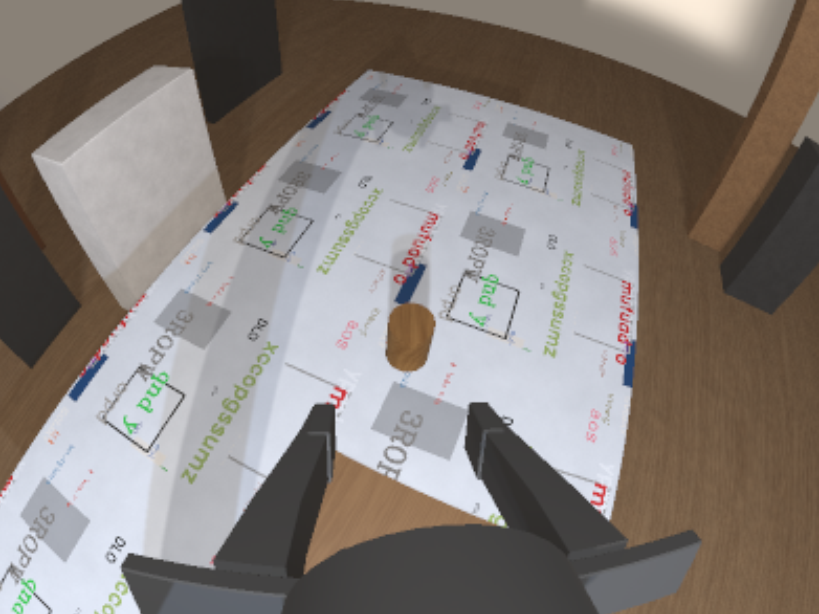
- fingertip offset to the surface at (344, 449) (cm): 3.6 left; 14.7 down; 22.7 forward
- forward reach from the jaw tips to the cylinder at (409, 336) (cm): 25.4
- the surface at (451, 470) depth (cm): 39.7
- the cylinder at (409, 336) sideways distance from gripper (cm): 2.8 right
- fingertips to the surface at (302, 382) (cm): 30.8
